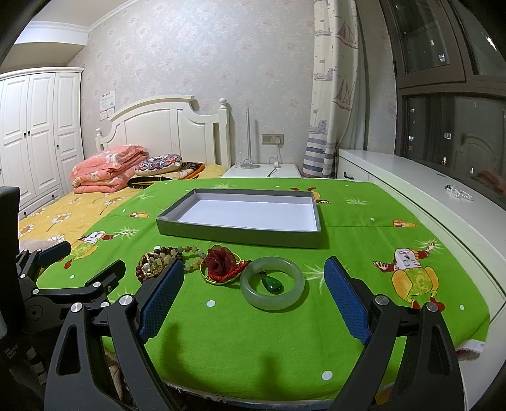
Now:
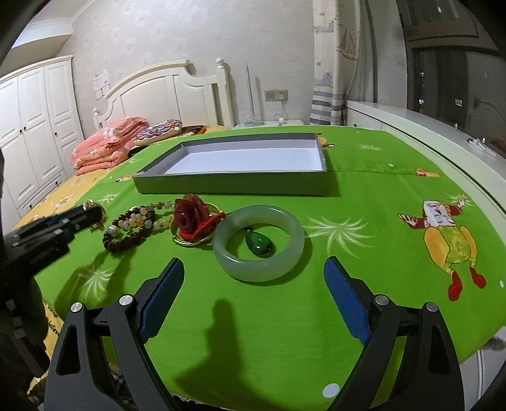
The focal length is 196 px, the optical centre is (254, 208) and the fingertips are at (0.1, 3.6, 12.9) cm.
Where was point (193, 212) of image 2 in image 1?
[223, 260]
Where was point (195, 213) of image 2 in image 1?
[225, 261]
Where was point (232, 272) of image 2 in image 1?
[256, 304]
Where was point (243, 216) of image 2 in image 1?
[260, 264]
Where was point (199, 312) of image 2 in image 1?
[235, 331]
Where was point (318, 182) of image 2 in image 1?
[313, 239]
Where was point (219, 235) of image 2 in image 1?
[245, 278]
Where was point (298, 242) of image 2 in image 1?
[300, 284]
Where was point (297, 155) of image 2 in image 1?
[295, 211]
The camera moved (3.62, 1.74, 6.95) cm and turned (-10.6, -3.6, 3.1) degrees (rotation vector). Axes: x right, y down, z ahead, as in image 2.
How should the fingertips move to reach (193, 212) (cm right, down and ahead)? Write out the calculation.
Match in image 1: (223, 260)
Lens distortion: small
Without the rotation = (223, 260) rotated by (10.6, 3.6, -3.1) degrees = (238, 224)
Shift in x = 238 − 193 = 45 px
Pixels from centre = 238 − 254 = -16 px
Depth = (focal length × move right − pixels from centre × move ahead) / shift = (196 × 3.62 − (-16) × 6.95) / 45 = (709.52 − (-111.2)) / 45 = 820.72 / 45 = 18.2 cm
Right of the camera ≈ -5.9 cm
Down from the camera ≈ 0.4 cm
From the fingertips = (right, down, depth) − fingertips = (-5.9, 0.4, 18.2) − (0.1, 3.6, 12.9) = (-6.0, -3.2, 5.3) cm
Would the fingertips close on that exact spot? no
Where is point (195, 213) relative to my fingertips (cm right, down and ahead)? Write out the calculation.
Match in image 1: (225, 261)
Lens distortion: small
Without the rotation = (225, 261) rotated by (10.6, 3.6, -3.1) degrees = (240, 224)
Shift in x = 240 − 195 = 45 px
Pixels from centre = 240 − 254 = -14 px
Depth = (focal length × move right − pixels from centre × move ahead) / shift = (196 × 3.62 − (-14) × 6.95) / 45 = (709.52 − (-97.3)) / 45 = 806.82 / 45 = 17.9 cm
Right of the camera = (x − centre x) × depth / focal length = (195 − 254) × 17.9 / 196 = -5.4 cm
Down from the camera = (y − centre y) × depth / focal length = (213 − 208) × 17.9 / 196 = 0.5 cm
From the fingertips = (right, down, depth) − fingertips = (-5.4, 0.5, 17.9) − (0.1, 3.6, 12.9) = (-5.5, -3.1, 5.0) cm
Would the fingertips close on that exact spot? no
